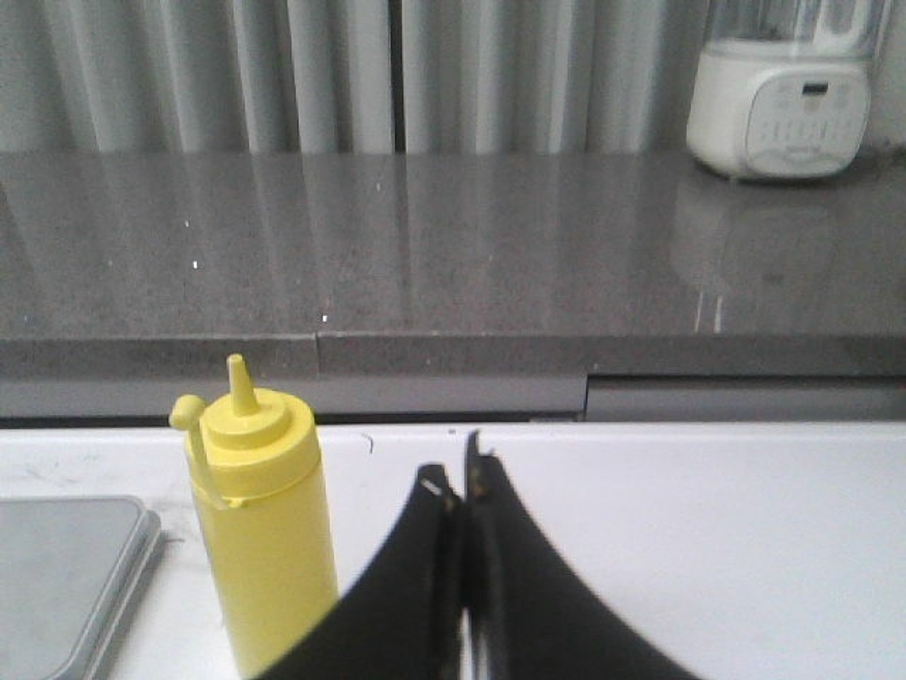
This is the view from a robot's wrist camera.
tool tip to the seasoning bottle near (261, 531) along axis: 6.8 in
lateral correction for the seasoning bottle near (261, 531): left
